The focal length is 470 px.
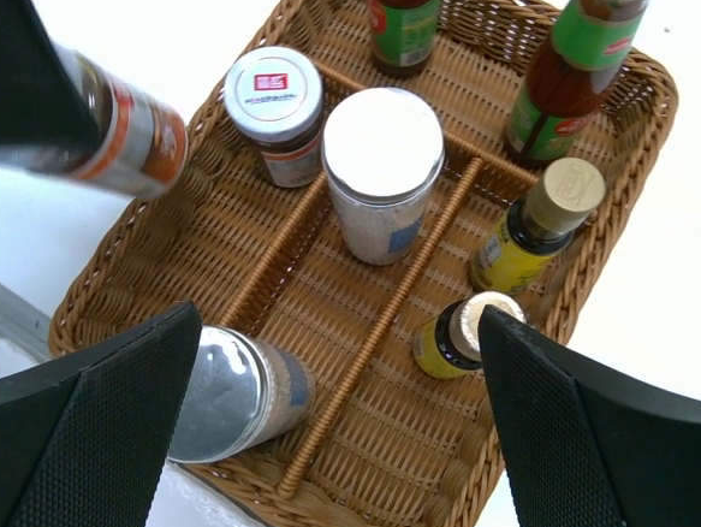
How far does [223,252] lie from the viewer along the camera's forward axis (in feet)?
1.222

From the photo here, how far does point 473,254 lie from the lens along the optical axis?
342 millimetres

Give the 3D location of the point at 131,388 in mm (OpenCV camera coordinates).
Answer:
(-50, 28, 107)

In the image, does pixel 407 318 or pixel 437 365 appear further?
pixel 407 318

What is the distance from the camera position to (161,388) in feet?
0.404

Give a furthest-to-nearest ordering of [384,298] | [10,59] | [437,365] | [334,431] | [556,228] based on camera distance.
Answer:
[384,298], [334,431], [437,365], [556,228], [10,59]

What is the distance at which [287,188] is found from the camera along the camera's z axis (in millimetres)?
380

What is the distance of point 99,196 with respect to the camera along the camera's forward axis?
0.393 metres

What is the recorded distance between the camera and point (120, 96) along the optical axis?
22.5cm

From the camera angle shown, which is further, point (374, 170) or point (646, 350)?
point (646, 350)

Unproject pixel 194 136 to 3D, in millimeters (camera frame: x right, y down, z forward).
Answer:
(-111, -90, 336)

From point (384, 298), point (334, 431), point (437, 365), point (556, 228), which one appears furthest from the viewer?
point (384, 298)

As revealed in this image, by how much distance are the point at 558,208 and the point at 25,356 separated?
1.275 ft

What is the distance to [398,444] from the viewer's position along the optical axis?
0.332 m

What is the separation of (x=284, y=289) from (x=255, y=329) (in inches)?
1.44

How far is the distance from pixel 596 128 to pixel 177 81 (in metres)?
0.356

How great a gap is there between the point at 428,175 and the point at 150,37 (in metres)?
0.340

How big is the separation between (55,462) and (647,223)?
40.8cm

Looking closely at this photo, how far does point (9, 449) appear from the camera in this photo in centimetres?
7.0

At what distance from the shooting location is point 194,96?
0.410 meters

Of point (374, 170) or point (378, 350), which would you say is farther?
point (378, 350)

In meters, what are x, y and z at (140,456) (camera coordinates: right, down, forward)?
(-0.050, 0.046, 0.112)

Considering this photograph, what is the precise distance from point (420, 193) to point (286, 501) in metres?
0.196
